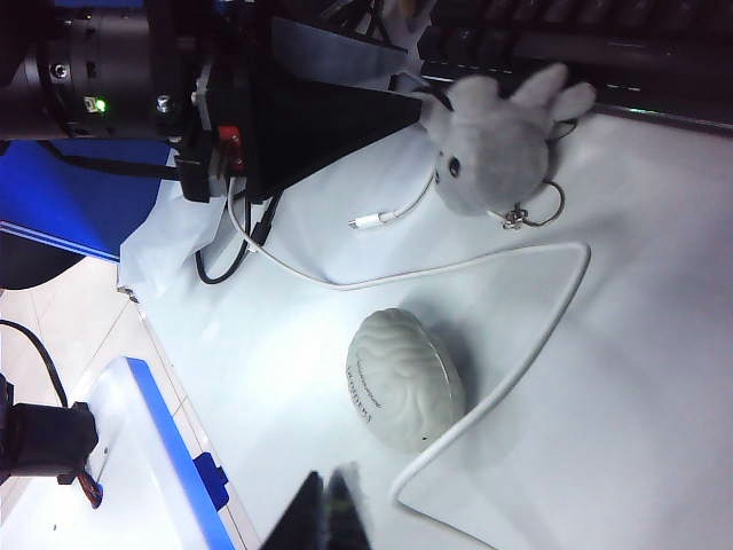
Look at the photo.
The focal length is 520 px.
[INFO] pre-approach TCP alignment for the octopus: Right 2.5 inches and up 0.3 inches.
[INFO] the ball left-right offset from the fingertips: Right 0.8 inches.
